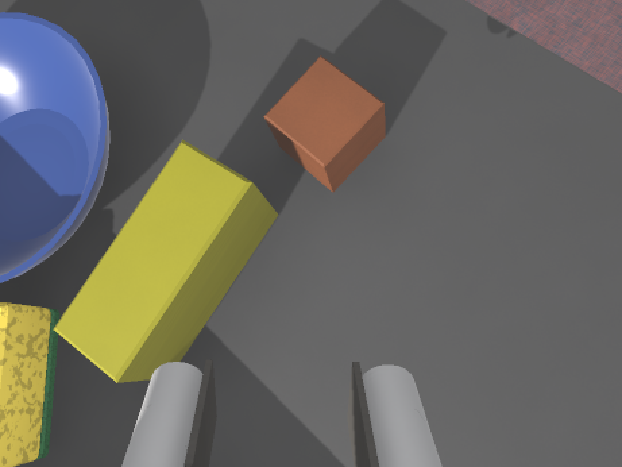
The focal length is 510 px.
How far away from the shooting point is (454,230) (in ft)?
0.738

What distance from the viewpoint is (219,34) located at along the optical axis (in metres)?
0.265

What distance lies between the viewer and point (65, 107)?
0.261 m

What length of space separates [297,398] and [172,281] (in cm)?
7.7

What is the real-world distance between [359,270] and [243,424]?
84 millimetres

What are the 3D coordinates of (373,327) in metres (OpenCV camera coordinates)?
(0.026, 0.040, 0.220)

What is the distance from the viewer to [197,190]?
19.2 centimetres

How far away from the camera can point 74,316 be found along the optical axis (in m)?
0.188

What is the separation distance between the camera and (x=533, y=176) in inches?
8.87

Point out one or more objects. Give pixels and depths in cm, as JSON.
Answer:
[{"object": "block", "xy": [327, 123], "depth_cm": 20.7}]

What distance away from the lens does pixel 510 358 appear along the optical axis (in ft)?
0.689

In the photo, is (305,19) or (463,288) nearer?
(463,288)

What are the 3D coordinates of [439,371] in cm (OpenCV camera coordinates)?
(5.2, 5.7, 21.3)

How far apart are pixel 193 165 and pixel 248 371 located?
0.094m

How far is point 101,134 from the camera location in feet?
0.704

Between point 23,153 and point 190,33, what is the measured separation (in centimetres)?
11.0
